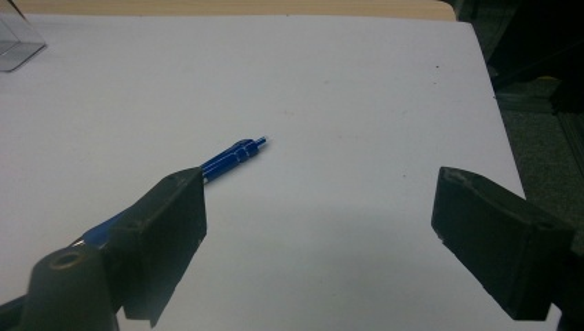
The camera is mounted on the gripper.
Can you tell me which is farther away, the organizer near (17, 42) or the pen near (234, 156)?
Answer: The organizer.
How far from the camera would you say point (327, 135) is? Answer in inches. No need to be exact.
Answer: About 9 in.
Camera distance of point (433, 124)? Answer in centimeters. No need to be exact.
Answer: About 23 cm.
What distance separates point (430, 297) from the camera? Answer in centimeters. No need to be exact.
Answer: About 16 cm.
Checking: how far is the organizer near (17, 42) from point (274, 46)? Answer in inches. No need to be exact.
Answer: About 13 in.
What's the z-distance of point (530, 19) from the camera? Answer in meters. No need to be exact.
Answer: About 0.93 m.
